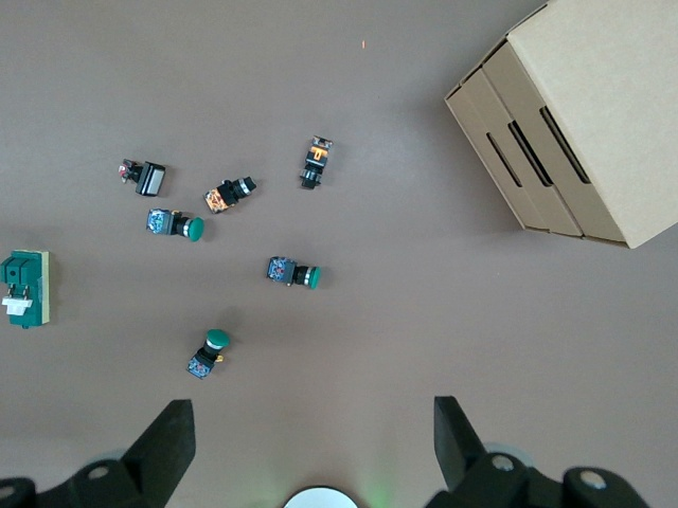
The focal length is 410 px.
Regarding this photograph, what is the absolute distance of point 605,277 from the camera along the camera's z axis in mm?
665

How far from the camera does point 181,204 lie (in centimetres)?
65.3

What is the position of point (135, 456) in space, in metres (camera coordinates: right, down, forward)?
(-0.058, 0.056, 0.114)

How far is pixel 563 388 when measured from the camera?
0.69m

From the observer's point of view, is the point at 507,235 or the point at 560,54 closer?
the point at 560,54

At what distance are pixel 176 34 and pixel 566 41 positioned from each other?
0.54 m

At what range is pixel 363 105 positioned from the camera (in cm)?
62.9

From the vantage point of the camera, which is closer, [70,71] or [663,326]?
[70,71]

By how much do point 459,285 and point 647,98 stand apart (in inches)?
14.20

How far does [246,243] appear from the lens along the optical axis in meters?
0.66

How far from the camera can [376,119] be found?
24.87 inches

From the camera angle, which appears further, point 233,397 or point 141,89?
point 233,397

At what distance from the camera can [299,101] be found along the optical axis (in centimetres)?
62.9

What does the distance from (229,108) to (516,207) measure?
0.47 m

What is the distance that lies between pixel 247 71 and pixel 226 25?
73 millimetres

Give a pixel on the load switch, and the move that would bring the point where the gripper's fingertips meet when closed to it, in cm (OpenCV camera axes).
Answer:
(24, 288), offset (-48.6, -0.8, 47.3)

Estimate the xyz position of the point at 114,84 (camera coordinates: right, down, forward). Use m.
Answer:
(-0.350, -0.265, 0.627)

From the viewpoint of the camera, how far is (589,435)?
70.5 centimetres
